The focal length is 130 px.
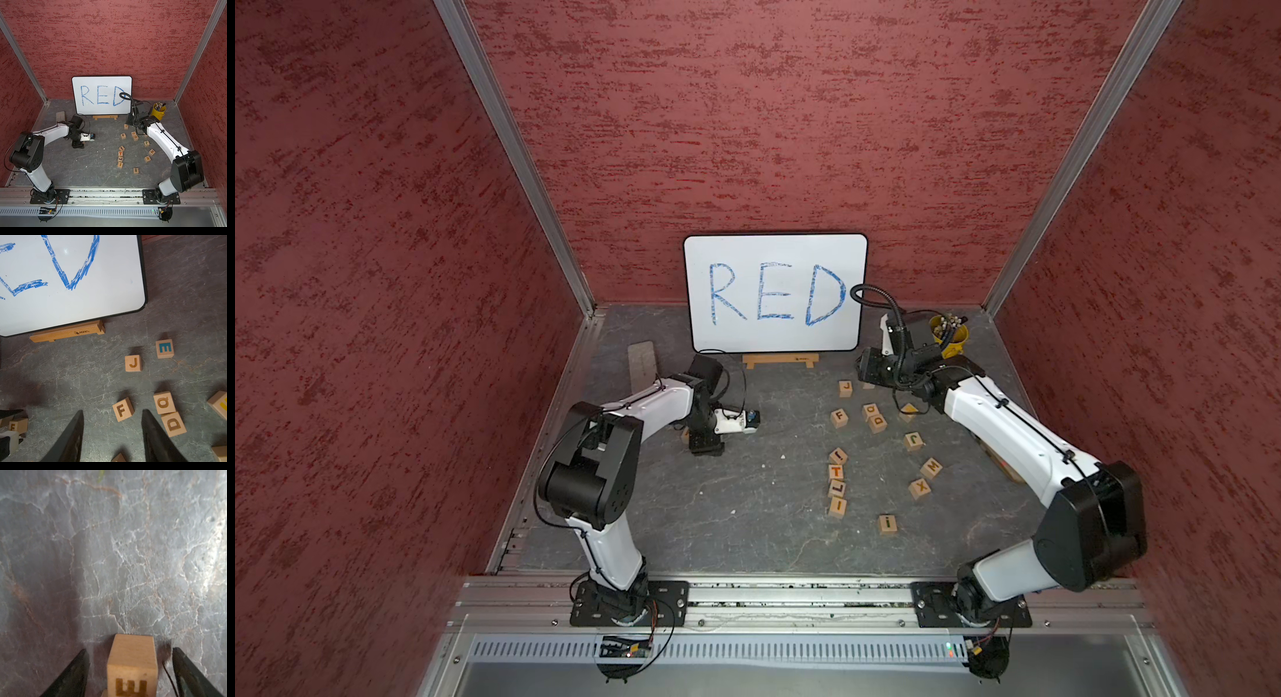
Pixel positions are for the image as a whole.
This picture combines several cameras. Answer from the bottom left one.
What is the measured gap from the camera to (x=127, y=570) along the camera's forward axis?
0.09 m

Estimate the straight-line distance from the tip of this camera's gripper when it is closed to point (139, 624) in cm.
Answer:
2.1

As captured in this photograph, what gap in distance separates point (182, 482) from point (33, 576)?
11.7 cm

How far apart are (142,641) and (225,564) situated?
2.94 inches

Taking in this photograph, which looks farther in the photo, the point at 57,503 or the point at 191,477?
the point at 57,503

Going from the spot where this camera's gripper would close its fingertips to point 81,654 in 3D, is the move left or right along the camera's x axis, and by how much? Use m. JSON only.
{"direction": "left", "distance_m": 0.034}

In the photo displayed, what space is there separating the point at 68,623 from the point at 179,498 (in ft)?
0.38

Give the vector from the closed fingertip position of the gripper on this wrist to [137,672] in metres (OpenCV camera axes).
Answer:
(0.000, -0.003, -0.024)

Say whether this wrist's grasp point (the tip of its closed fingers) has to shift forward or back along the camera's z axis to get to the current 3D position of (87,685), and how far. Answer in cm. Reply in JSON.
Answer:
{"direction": "forward", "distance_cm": 2.6}

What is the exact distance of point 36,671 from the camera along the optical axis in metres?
0.13

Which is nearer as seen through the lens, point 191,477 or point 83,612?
point 191,477

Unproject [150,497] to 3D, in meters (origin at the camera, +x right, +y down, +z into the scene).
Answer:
(0.023, -0.049, 0.075)

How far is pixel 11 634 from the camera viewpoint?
4.84 inches

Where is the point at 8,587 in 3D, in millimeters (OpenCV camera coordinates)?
(-81, 3, 112)

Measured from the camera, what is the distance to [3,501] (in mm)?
95

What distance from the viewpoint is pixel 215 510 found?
0.07 m

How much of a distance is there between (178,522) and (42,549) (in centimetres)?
9.4

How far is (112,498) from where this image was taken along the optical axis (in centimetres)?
8.0

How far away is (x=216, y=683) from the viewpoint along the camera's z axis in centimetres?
9.4

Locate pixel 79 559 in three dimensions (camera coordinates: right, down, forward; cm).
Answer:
(-2.3, -1.6, 9.4)

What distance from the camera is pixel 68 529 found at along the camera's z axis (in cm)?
9.1

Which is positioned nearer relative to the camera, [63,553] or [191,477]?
[191,477]

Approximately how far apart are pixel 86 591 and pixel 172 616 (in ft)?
0.22

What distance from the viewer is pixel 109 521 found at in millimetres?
83
